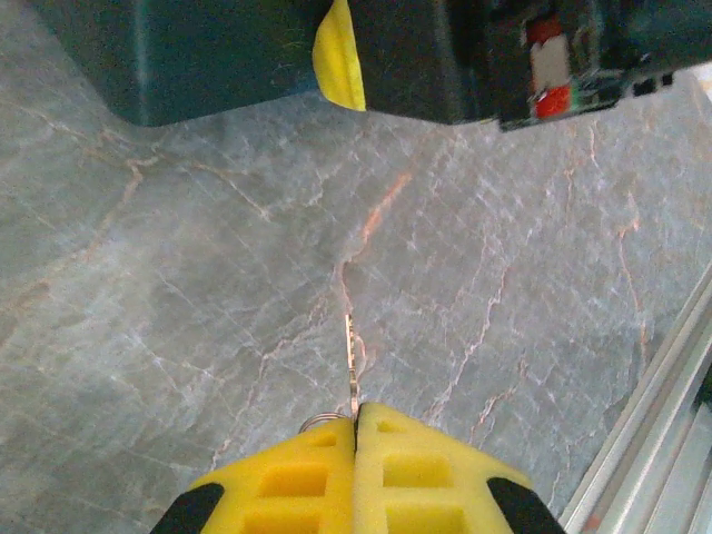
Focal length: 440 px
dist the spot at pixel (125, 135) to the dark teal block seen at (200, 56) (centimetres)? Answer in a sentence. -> distance from the spot at pixel (125, 135) to the dark teal block seen at (200, 56) is roughly 6.0 centimetres
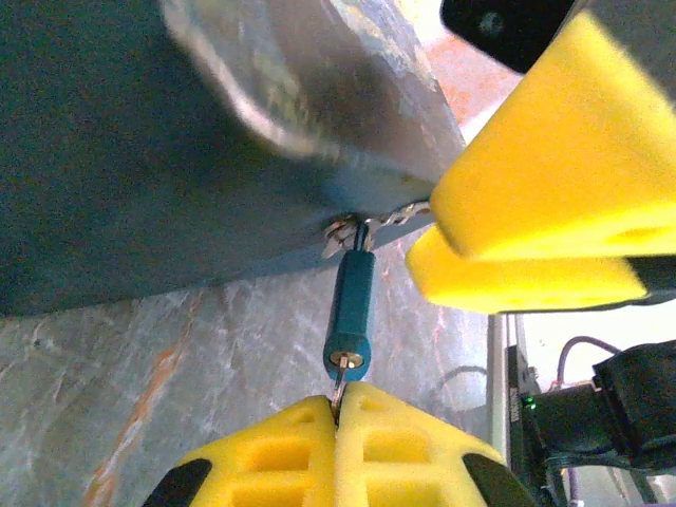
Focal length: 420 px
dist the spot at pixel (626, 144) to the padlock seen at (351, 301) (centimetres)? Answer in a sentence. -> distance from the spot at pixel (626, 144) to the padlock seen at (351, 301) is roughly 5.8 centimetres
